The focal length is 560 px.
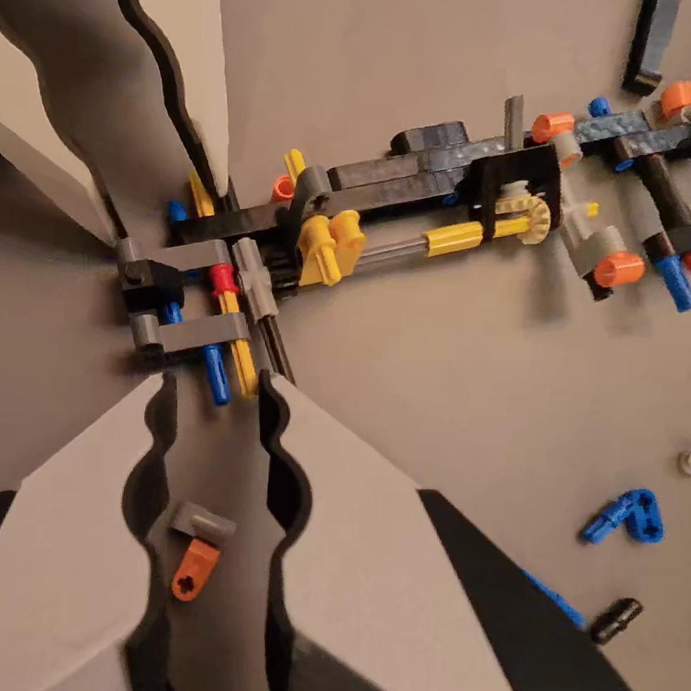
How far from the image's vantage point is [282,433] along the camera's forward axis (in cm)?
10.6

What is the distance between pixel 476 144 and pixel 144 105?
101mm

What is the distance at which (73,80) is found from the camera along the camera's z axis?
0.569 feet

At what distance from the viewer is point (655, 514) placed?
18.0 cm

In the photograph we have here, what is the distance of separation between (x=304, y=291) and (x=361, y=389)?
3.4 cm

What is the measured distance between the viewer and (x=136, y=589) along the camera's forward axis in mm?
67

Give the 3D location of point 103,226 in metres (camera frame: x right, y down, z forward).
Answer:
(-0.067, -0.032, 0.150)

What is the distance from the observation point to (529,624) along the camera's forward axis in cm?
7.4

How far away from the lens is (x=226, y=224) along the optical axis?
0.534 feet

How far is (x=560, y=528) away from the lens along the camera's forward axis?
0.17 m

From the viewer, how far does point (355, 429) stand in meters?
0.17

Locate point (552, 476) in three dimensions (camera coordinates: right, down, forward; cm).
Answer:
(5.7, 4.1, 17.9)

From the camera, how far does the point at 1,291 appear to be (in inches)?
5.83

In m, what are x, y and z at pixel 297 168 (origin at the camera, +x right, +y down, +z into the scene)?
(-0.016, -0.046, 0.163)
